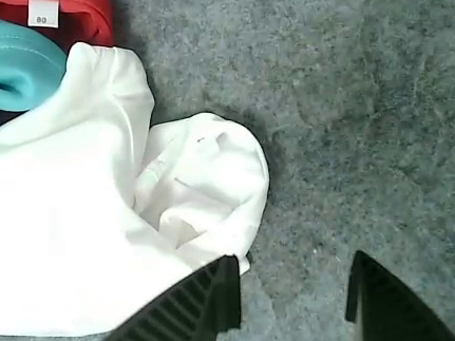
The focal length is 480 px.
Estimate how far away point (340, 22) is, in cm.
21.5
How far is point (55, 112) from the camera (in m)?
0.211
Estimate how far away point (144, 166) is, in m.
0.225
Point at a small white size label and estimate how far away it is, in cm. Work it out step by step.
Pixel: (41, 12)
Edges: (27, 12), (58, 14)
Apparent size = sqrt((58 - 27)**2 + (14 - 12)**2) = 31 px
True size ~ 1.4 cm
Depth = focal length * true size / apparent size = 480 * 1.4 / 31 = 21.7 cm
